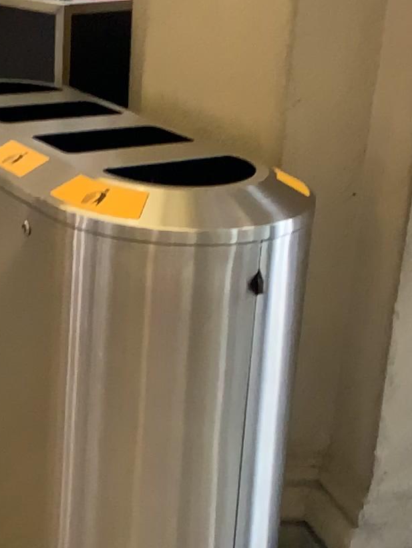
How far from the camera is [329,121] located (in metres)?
2.22

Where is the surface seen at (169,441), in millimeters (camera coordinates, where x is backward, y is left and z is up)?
(-1845, 64, -288)

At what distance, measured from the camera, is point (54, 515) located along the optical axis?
1.98m

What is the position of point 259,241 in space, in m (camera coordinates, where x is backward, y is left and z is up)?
(-1.78, -0.09, 0.05)

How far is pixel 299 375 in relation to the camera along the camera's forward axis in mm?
2463

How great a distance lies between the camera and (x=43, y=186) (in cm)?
185

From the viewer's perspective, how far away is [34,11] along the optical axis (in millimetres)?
2869

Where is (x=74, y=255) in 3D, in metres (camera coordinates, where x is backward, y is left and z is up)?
(-1.76, 0.22, 0.03)

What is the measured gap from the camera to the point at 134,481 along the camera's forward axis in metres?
1.88

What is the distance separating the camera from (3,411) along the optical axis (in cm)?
210

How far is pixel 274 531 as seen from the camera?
2444 millimetres

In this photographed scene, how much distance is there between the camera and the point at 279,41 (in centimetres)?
218
